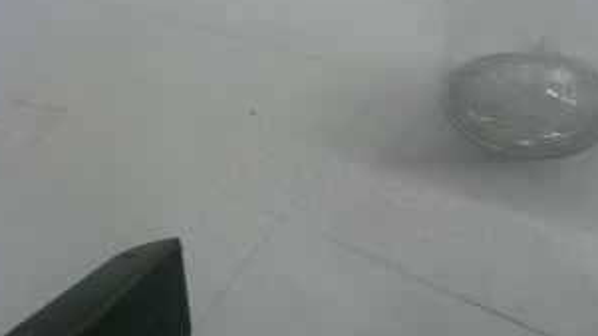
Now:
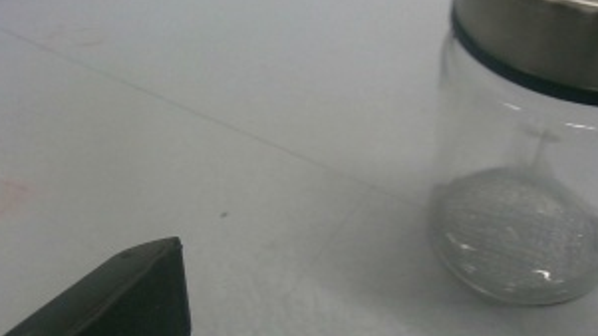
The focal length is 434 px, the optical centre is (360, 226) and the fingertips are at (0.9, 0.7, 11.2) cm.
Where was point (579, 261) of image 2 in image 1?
[585, 117]
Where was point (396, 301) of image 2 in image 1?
[419, 165]
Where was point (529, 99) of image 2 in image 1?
out of view
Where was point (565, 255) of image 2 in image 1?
[572, 114]
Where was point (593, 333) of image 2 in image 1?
out of view
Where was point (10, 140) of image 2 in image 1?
[42, 72]
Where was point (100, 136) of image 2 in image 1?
[125, 60]
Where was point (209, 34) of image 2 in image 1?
out of view
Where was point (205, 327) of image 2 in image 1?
[247, 200]
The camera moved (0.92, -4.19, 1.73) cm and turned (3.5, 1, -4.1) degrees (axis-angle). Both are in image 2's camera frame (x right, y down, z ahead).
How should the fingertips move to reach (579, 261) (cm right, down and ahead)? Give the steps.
In image 1: (585, 117)
Lens distortion: small
Without the rotation = (585, 117) rotated by (-3.5, -1, 4.1) degrees = (579, 161)
Disparity in y = 161 − 261 = -100 px
Pixels from centre = 161 − 226 = -65 px
Depth = (focal length × move down − pixels from centre × move ahead) / disparity = (434 × (-4.19) − (-65) × 1.73) / (-100) = (-1818.46 − (-112.45)) / (-100) = -1706.01 / (-100) = 17.1 cm
Right of the camera = (x − centre x) × depth / focal length = (579 − 360) × 17.1 / 434 = 8.6 cm
Down from the camera = (y − centre y) × depth / focal length = (261 − 226) × 17.1 / 434 = 1.4 cm
Offset = (right, down, depth) − fingertips = (8.6, 1.4, 17.1) − (0.9, 0.7, 11.2) = (7.7, 0.7, 5.9) cm
Between the fingers? no
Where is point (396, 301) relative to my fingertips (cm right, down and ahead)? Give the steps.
In image 1: (419, 165)
Lens distortion: small
Without the rotation = (419, 165) rotated by (-3.5, -1, 4.1) degrees = (414, 196)
Disparity in y = 196 − 301 = -105 px
Pixels from centre = 196 − 226 = -30 px
Depth = (focal length × move down − pixels from centre × move ahead) / disparity = (434 × (-4.19) − (-30) × 1.73) / (-105) = (-1818.46 − (-51.9)) / (-105) = -1766.56 / (-105) = 16.8 cm
Right of the camera = (x − centre x) × depth / focal length = (396 − 360) × 16.8 / 434 = 1.4 cm
Down from the camera = (y − centre y) × depth / focal length = (301 − 226) × 16.8 / 434 = 2.9 cm
Offset = (right, down, depth) − fingertips = (1.4, 2.9, 16.8) − (0.9, 0.7, 11.2) = (0.5, 2.2, 5.6) cm
Between the fingers? no
